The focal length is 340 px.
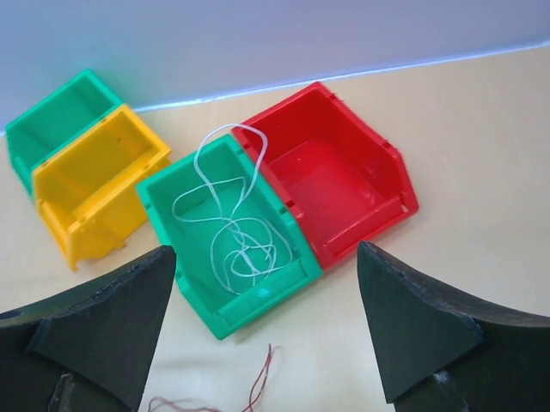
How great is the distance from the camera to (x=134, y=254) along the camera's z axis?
0.420m

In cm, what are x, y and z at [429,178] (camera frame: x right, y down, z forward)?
(17.8, -3.4, 39.3)

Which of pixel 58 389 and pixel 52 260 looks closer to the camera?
pixel 58 389

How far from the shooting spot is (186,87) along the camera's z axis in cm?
52.3

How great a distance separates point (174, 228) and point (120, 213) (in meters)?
0.072

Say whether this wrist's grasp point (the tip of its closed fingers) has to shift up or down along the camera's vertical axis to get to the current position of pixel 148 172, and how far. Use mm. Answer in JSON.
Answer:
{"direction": "up", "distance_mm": 60}

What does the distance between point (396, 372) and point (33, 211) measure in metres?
0.549

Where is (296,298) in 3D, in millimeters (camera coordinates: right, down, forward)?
(21, 94, 355)

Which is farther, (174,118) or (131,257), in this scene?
(174,118)

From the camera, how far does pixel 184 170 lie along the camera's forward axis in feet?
1.226

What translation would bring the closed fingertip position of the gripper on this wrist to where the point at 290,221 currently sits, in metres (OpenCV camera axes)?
(0.018, -0.007, 0.161)

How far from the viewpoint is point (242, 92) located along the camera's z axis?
0.525 m

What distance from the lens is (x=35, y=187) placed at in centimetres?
41.6

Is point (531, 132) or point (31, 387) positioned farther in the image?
point (531, 132)

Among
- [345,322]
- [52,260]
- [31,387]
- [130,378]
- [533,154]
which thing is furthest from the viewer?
[52,260]

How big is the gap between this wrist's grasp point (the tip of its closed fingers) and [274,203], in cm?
17.5

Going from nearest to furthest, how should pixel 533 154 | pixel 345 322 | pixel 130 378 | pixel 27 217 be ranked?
pixel 130 378
pixel 345 322
pixel 533 154
pixel 27 217

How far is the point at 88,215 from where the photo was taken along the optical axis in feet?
1.186

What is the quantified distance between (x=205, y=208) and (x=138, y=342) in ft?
1.057

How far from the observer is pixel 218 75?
50.2 cm

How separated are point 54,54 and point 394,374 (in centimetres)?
57.2

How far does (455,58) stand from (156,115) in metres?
0.454

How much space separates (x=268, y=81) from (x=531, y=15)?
351 mm

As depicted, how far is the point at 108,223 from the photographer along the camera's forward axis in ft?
1.269

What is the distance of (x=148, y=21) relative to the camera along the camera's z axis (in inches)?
16.93

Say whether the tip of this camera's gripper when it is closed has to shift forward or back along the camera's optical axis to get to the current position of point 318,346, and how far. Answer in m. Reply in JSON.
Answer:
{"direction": "forward", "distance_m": 0.179}

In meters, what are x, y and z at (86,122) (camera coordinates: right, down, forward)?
(-0.300, -0.136, 0.531)
